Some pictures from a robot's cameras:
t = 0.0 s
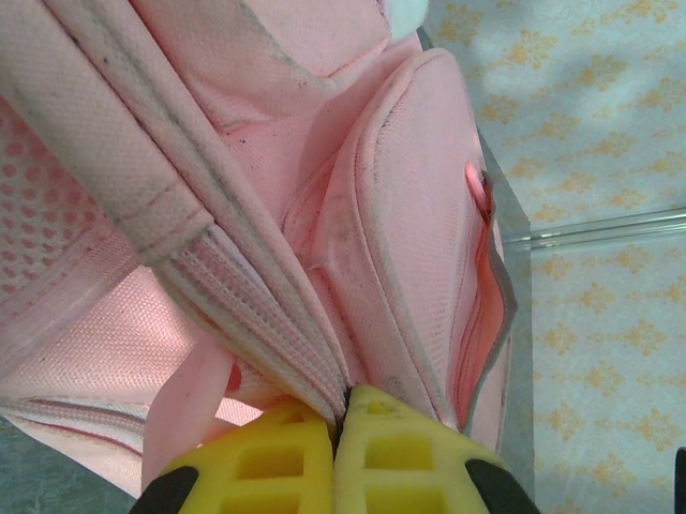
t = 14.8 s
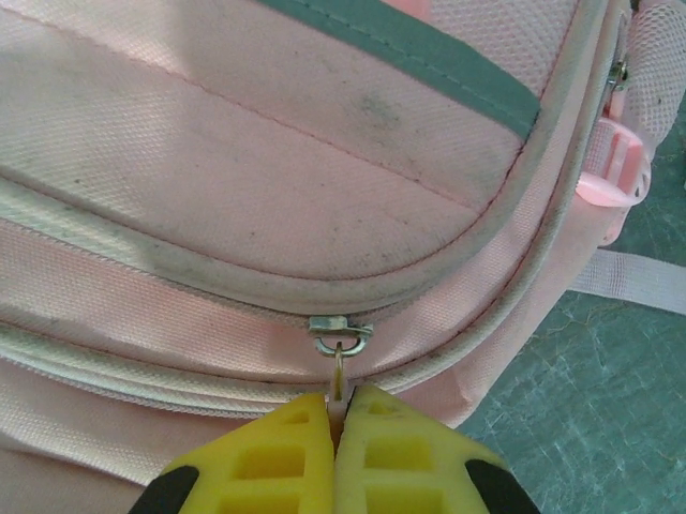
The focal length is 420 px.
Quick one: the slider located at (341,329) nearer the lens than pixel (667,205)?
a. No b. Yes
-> b
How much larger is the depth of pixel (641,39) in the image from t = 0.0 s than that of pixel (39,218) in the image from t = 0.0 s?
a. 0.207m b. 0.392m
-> b
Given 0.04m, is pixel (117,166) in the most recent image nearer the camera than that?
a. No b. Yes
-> a
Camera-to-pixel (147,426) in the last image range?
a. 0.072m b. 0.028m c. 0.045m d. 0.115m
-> d
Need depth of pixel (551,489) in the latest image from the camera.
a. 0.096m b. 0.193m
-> b
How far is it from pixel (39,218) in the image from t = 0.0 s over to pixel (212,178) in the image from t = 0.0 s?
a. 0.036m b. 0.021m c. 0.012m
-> a
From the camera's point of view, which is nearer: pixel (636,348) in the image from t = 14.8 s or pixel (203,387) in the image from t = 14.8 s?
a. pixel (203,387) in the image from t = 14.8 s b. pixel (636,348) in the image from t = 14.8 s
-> a
